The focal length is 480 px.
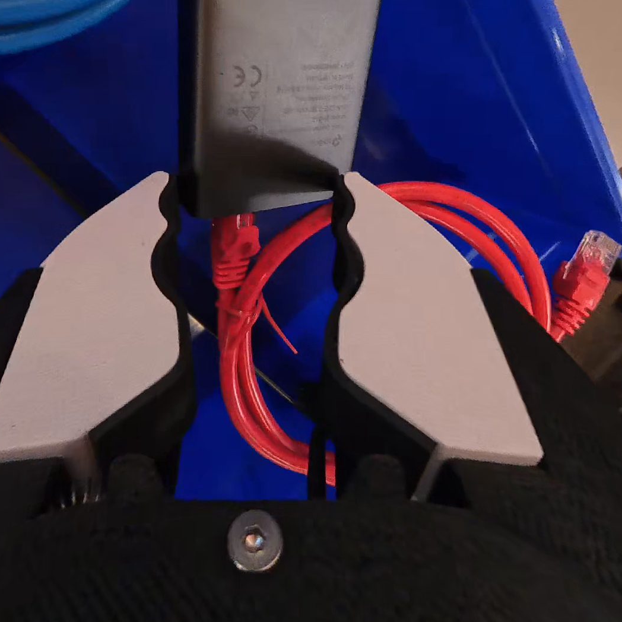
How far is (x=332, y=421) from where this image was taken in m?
0.08

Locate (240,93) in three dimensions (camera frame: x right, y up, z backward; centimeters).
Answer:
(-1.7, 5.3, -10.5)

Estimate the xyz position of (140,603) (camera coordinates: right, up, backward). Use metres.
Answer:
(-0.017, -0.027, -0.051)

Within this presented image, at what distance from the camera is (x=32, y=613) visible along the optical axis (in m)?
0.05

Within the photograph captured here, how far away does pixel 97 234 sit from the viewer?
3.76 inches

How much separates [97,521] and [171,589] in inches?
0.42

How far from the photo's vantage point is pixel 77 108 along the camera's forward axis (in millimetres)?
178

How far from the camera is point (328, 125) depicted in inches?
4.80

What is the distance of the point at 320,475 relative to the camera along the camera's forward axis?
6.10 inches

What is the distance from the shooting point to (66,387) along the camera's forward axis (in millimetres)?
70

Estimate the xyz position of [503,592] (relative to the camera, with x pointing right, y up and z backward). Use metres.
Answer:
(0.018, -0.026, -0.055)

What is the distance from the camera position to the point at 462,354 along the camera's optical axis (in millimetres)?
81

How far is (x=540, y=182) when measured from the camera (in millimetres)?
206
